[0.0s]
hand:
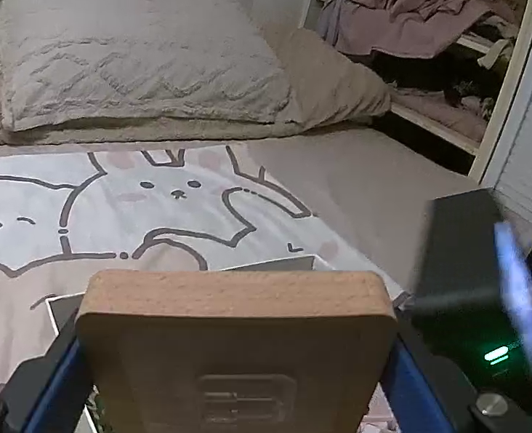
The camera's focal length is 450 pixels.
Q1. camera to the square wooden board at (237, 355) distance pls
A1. 10.1 cm

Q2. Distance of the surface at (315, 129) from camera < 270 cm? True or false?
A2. True

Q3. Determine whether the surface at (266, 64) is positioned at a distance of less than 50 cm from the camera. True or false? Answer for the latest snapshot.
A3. False

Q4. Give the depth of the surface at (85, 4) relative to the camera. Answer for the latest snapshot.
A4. 89.7 cm

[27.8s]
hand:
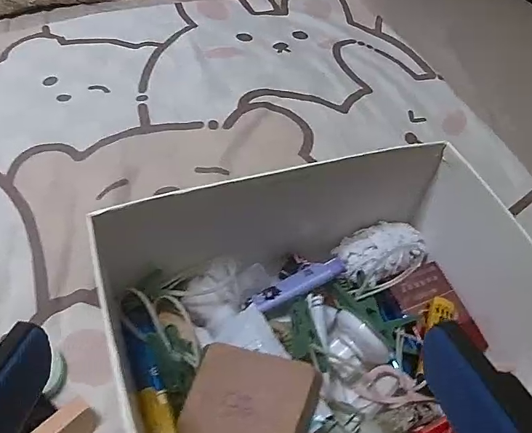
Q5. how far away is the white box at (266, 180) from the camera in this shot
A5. 27.9 cm

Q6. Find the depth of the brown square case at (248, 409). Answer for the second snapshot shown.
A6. 23.4 cm

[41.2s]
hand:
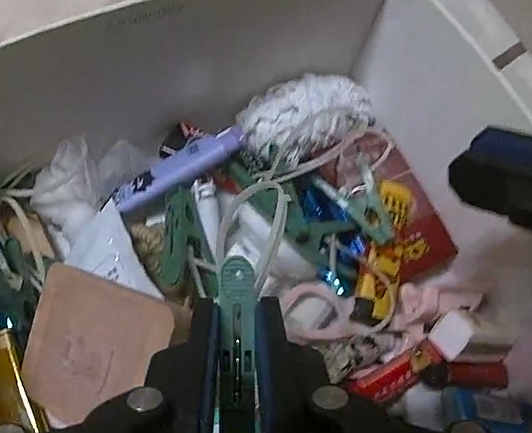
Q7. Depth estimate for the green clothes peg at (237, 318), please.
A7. 12.0 cm

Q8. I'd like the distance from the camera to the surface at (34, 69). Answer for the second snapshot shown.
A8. 49.9 cm

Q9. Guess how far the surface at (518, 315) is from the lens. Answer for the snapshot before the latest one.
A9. 28.2 cm

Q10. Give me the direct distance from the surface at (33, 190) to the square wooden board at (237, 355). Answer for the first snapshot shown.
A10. 62.1 cm

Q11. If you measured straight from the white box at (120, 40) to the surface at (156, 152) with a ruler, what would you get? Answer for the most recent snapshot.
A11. 7.5 cm

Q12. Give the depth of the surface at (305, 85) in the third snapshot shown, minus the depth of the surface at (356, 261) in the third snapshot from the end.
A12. -41.6 cm

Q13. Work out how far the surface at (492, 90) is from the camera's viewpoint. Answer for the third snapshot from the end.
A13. 117.6 cm

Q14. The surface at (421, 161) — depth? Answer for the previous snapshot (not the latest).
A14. 32.7 cm

